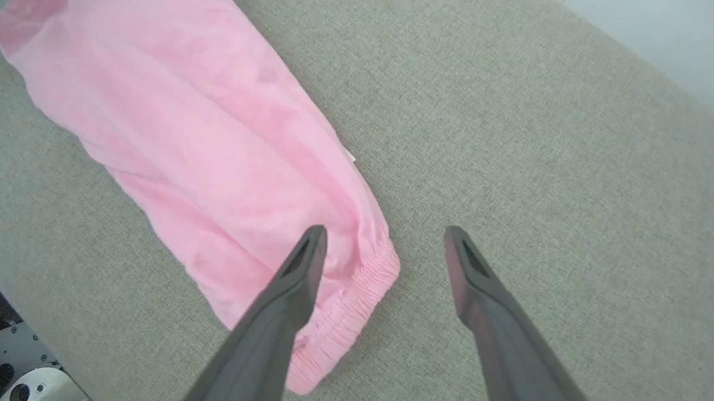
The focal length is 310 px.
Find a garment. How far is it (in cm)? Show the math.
Location: (145, 61)
Edges: (138, 204), (291, 74)
Size in the image = sqrt((291 - 138)^2 + (204 - 74)^2) = 201 px
True size: about 12.8 cm
Distance = focal length * true size / size in the image = 310 * 12.8 / 201 = 19.7 cm
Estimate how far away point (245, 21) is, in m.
0.214
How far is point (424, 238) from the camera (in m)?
0.198
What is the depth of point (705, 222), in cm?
22.2
